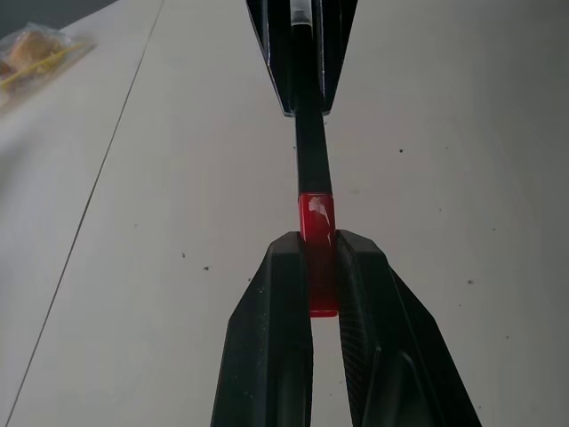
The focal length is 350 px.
Q: Next, the distance between the surface at x=204, y=282 and the surface at x=108, y=117.
A: 22.1 cm
Q: From the viewpoint of this shot, is the surface at x=281, y=263 under 13 cm away? True or false?
A: True
Q: What depth would a depth sensor at the camera report for the surface at x=356, y=385?
A: 7.0 cm
Q: Along the viewing direction, how far away is the surface at x=204, y=282?
A: 18.0 cm
Q: Could you figure out which of the surface at x=108, y=117 and the surface at x=85, y=205 is farther away?
A: The surface at x=108, y=117
Q: Need depth of the surface at x=335, y=261 from the camera.
A: 9.1 cm
Q: If I'm looking through this camera, how far away is the surface at x=61, y=346?
A: 19.4 cm
